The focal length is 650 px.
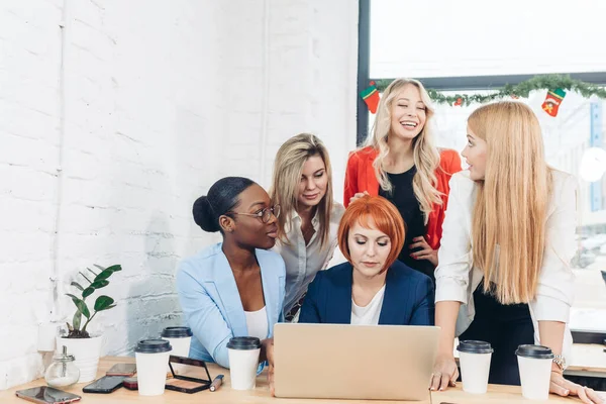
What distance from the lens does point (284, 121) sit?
9.70 feet

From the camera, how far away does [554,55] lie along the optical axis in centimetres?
322

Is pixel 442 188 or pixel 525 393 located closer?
pixel 525 393

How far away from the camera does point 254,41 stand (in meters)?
2.99

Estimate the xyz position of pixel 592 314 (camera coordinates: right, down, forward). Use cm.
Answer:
(140, 55, 317)

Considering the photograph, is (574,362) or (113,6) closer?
(113,6)

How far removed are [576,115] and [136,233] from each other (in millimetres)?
2196

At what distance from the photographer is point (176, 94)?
252 cm

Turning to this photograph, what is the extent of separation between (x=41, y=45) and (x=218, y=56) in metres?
1.27

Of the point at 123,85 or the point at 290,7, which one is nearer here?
the point at 123,85

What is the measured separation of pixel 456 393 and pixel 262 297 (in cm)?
75

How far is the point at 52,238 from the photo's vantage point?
5.83 feet

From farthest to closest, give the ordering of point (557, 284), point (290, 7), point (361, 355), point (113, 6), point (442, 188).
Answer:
point (290, 7)
point (442, 188)
point (113, 6)
point (557, 284)
point (361, 355)

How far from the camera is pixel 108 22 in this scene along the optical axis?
2037 mm

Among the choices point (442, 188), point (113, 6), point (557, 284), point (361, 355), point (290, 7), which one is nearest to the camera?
point (361, 355)

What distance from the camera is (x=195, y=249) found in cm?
273

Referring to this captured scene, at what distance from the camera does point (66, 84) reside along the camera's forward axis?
70.8 inches

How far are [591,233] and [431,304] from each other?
62.8 inches

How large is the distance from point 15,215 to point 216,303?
2.12 ft

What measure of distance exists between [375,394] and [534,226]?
2.14 ft

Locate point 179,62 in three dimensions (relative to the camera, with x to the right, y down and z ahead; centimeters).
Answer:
(-48, -54, 254)

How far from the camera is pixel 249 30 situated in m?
2.99

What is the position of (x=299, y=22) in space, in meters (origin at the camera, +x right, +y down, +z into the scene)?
(-0.02, -0.81, 2.95)
